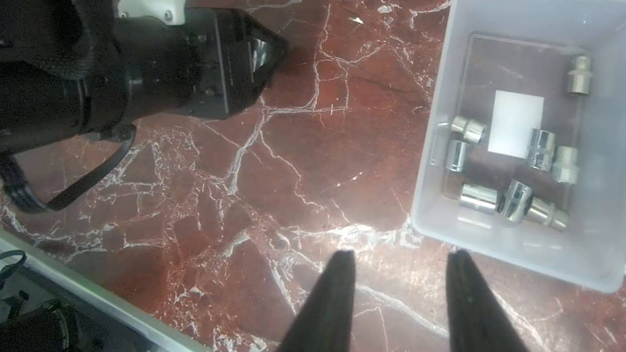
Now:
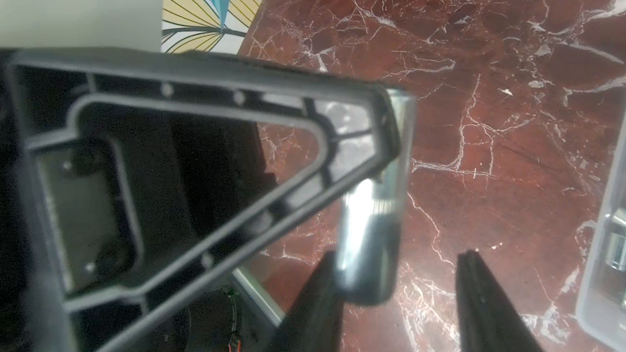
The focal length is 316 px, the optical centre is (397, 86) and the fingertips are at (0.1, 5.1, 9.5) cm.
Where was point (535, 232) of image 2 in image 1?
[390, 155]
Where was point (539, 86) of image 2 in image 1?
[388, 11]
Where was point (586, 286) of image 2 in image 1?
[425, 192]
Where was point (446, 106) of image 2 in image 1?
[297, 43]
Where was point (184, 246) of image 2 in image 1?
out of view
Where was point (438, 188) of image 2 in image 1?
[296, 131]
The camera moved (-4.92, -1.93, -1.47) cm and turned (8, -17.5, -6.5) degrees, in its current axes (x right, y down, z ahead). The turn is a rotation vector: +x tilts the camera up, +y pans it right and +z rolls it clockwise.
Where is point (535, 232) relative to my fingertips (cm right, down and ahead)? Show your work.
Same point in image 1: (390, 155)
Lens distortion: small
With the camera's turn undone = (390, 155) rotated by (-8, 17.5, 6.5) degrees = (479, 211)
Parallax in x = 479 - 535 = -56 px
Pixels from centre = 479 - 397 = 82 px
Depth = (focal length × move right - pixels from centre × move ahead) / parallax = (316 × (-4.92) - 82 × (-1.47)) / (-56) = (-1554.72 - (-120.54)) / (-56) = -1434.18 / (-56) = 25.6 cm
Right of the camera ≈ 11.2 cm
Down from the camera ≈ 11.0 cm
Offset = (right, down, depth) - fingertips = (11.2, 11.0, 25.6) - (0.1, 5.1, 9.5) = (11.1, 5.9, 16.1) cm
Between the fingers? no
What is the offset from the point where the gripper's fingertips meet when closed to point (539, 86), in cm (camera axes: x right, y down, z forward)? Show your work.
Same point in image 1: (388, 11)
Lens distortion: small
With the camera's turn undone = (388, 11) rotated by (-8, 17.5, 6.5) degrees = (492, 60)
Parallax in x = 492 - 539 = -47 px
Pixels from centre = 492 - 397 = 95 px
Depth = (focal length × move right - pixels from centre × move ahead) / parallax = (316 × (-4.92) - 95 × (-1.47)) / (-47) = (-1554.72 - (-139.65)) / (-47) = -1415.07 / (-47) = 30.1 cm
Right of the camera = (x - centre x) × depth / focal length = (539 - 397) × 30.1 / 316 = 13.5 cm
Down from the camera = (y - centre y) × depth / focal length = (86 - 86) × 30.1 / 316 = 0.0 cm
Offset = (right, down, depth) - fingertips = (13.5, 0.0, 30.1) - (0.1, 5.1, 9.5) = (13.4, -5.1, 20.6) cm
Between the fingers? no
